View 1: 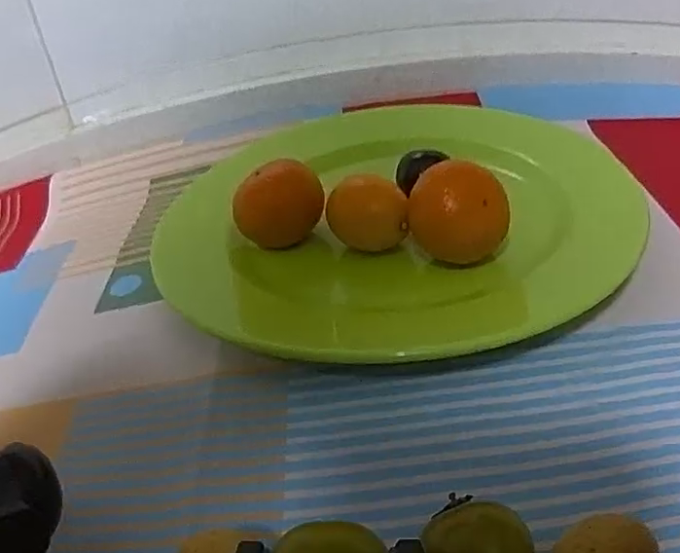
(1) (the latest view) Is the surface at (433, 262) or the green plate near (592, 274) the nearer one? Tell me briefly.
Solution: The green plate near (592, 274).
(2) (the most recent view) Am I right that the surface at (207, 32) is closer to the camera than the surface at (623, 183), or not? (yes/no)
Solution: no
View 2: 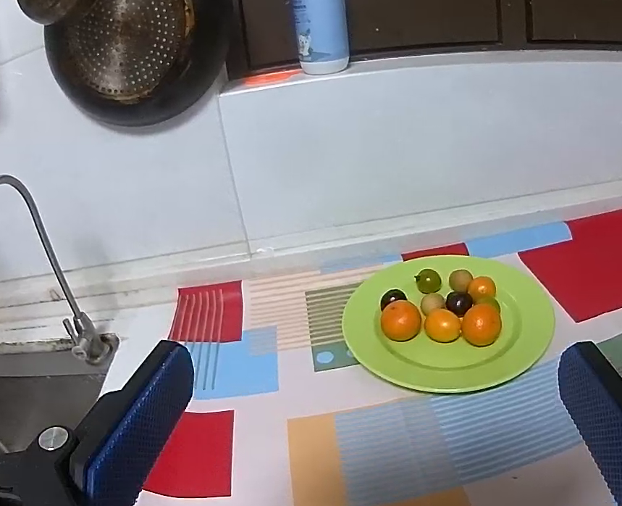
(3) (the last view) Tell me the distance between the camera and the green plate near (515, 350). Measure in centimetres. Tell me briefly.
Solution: About 38.1 centimetres from the camera.
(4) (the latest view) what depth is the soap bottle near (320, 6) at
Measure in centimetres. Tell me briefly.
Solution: Maybe 42.9 centimetres.
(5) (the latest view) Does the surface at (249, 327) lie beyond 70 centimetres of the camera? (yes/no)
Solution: no
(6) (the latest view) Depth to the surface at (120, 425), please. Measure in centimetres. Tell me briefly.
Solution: Around 8.3 centimetres.
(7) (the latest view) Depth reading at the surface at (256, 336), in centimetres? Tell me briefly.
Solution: The depth is 48.9 centimetres.
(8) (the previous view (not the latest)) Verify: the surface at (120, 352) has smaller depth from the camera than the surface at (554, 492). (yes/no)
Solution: no
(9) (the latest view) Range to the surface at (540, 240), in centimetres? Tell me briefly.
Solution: Around 53.7 centimetres.
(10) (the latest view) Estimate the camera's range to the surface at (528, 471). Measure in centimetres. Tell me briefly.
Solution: I'd estimate 28.2 centimetres.
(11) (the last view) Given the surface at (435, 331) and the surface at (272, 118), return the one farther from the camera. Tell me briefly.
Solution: The surface at (272, 118) is the farther one.
